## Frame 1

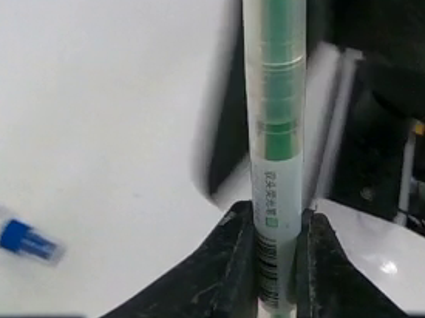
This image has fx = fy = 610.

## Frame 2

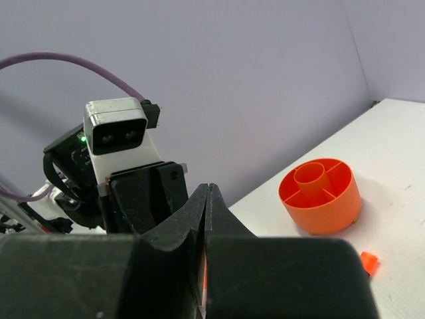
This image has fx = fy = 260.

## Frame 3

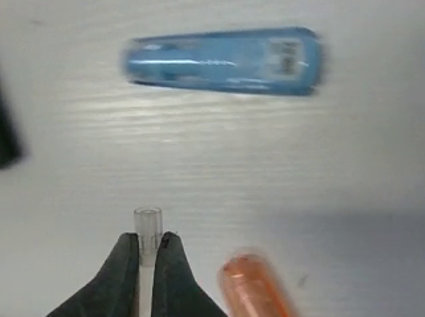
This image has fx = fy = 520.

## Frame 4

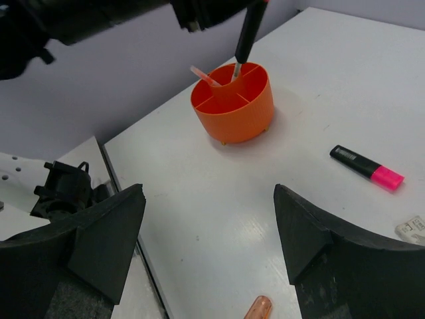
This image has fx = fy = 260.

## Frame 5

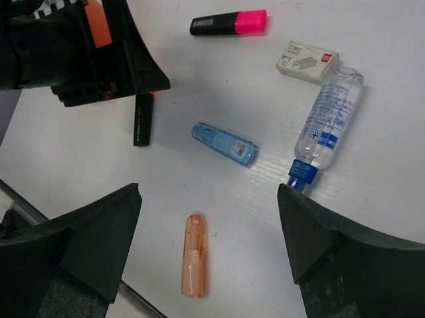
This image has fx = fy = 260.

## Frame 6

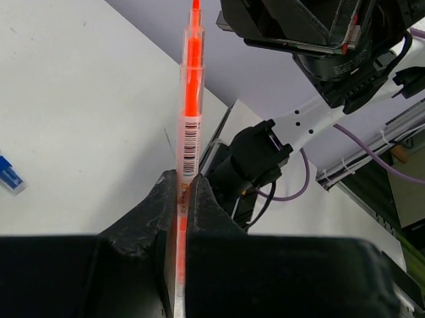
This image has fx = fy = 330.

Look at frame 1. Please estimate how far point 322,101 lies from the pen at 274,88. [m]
0.541 m
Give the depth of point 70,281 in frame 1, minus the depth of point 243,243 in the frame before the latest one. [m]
0.210 m
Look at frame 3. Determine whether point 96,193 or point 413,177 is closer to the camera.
point 413,177
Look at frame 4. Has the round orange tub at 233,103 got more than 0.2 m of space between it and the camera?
yes
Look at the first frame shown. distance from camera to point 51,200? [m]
0.512 m
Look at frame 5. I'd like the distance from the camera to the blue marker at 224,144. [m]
0.283 m
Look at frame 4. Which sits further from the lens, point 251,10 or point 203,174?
point 203,174
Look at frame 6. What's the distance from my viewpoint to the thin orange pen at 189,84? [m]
0.121 m
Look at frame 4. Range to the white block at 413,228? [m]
0.309 m
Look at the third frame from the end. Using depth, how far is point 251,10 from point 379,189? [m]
0.294 m
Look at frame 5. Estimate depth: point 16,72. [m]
0.193 m
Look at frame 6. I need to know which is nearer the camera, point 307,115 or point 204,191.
point 204,191
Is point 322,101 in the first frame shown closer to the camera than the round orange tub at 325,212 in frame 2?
no
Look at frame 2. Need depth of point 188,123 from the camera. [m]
0.710 m
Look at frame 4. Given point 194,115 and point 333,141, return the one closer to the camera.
point 333,141
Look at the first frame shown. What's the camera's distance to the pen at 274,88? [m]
0.107 m
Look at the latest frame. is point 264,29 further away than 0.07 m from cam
yes
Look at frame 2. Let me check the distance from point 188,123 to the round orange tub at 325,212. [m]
0.412 m
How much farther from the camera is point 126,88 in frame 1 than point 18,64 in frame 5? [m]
0.403 m
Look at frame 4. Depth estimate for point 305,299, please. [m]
0.095 m
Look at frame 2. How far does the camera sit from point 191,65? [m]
0.665 m
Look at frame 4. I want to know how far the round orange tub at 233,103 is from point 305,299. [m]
0.402 m
